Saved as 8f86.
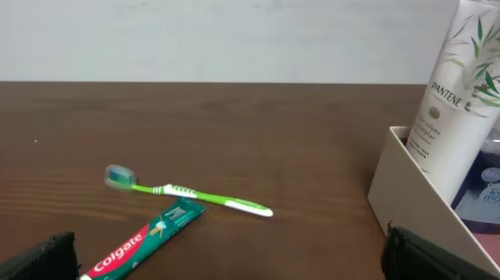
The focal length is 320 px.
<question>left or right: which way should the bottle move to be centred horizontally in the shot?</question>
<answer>left</answer>
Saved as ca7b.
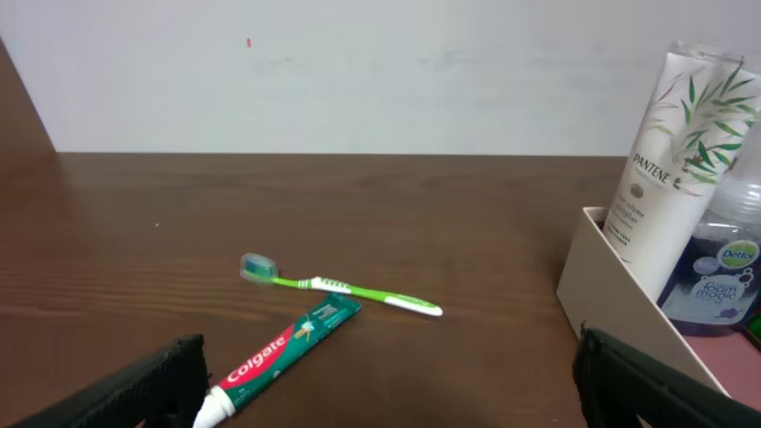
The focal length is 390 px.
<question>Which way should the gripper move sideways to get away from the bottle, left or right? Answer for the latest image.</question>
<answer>left</answer>
